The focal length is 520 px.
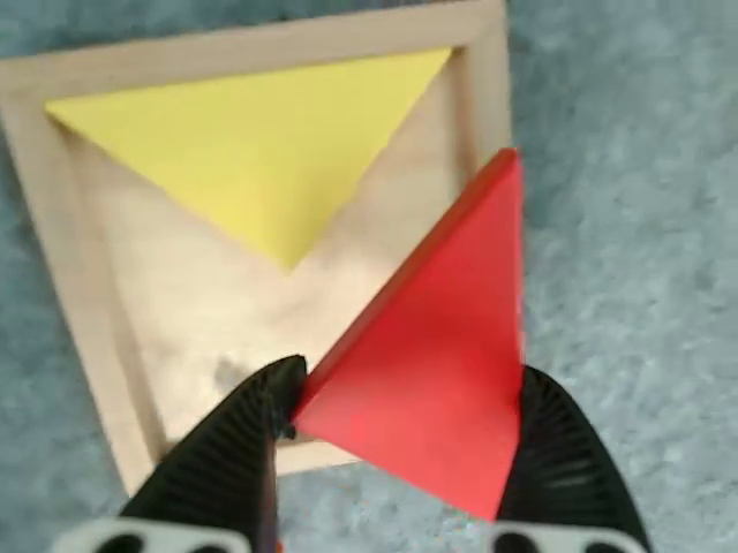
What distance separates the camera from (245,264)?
143 millimetres

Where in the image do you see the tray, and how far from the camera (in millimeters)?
[70,289], 133 millimeters

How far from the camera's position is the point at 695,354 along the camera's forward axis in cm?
17.2

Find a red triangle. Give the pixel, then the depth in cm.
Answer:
[432, 368], 10.3 cm

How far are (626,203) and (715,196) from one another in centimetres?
2.8

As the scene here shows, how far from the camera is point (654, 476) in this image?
184mm

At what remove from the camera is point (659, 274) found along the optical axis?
0.161 m

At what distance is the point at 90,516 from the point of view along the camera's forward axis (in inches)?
6.38

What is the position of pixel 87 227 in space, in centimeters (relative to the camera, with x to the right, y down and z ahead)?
(-7.3, -1.2, 13.0)

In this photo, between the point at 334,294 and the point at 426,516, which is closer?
the point at 334,294

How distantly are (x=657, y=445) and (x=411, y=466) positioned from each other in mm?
116

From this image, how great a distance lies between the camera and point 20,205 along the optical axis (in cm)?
13.4

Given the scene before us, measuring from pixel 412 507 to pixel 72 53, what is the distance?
0.530ft

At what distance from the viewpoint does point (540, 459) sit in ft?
0.297

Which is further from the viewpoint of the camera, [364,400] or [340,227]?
[340,227]

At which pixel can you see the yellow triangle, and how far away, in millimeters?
[261,145], 126 millimeters

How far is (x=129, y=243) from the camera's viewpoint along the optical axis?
0.138m

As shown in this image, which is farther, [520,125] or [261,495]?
[520,125]

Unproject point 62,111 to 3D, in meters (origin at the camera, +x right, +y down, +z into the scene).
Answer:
(-0.073, -0.038, 0.119)

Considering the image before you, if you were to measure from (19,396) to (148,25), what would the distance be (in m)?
0.108
